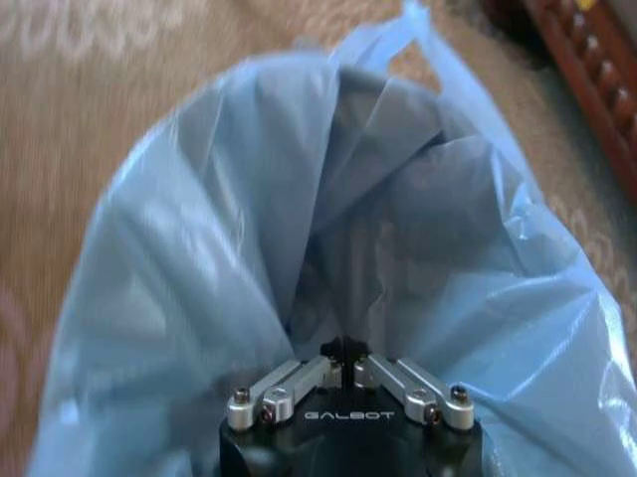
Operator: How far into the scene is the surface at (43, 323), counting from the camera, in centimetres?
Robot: ~31.7 centimetres
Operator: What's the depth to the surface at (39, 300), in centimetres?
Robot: ~32.2 centimetres
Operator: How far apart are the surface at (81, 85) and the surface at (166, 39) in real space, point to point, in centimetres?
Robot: ~12.2 centimetres
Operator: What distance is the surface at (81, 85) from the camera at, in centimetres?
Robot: ~40.4 centimetres
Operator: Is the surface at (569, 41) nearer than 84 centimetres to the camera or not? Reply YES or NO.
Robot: YES
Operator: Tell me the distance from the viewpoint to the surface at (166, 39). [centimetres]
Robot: ~46.2 centimetres
